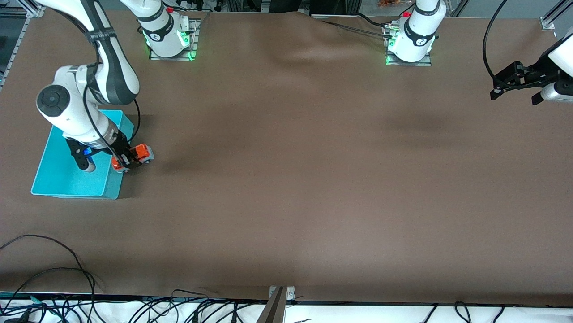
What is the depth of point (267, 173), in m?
1.090
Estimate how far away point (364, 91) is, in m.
1.198
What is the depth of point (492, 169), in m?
1.098
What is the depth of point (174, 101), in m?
1.190
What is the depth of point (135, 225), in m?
1.030
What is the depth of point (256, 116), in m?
1.167
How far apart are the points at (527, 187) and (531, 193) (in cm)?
2.5
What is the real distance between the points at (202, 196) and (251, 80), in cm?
51.7
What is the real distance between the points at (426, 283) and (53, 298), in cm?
124.2
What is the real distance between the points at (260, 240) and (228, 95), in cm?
59.1
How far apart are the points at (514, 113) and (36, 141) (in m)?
1.895
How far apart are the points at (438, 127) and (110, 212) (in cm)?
127.3
